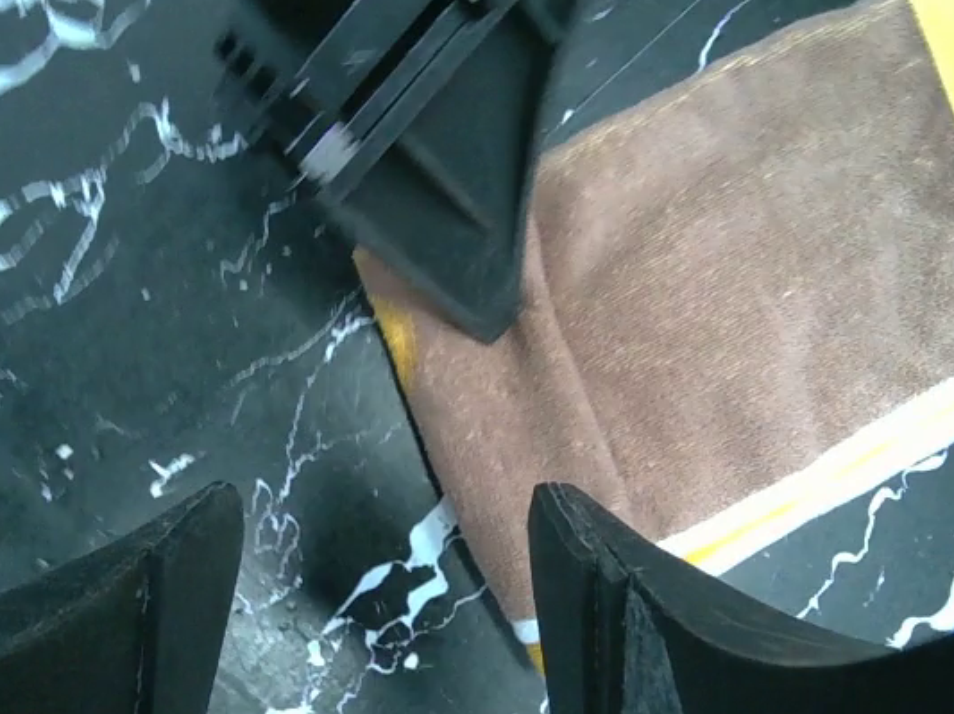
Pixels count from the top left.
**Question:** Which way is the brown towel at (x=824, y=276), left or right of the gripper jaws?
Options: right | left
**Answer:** right

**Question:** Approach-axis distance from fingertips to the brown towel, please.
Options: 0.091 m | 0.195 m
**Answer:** 0.091 m

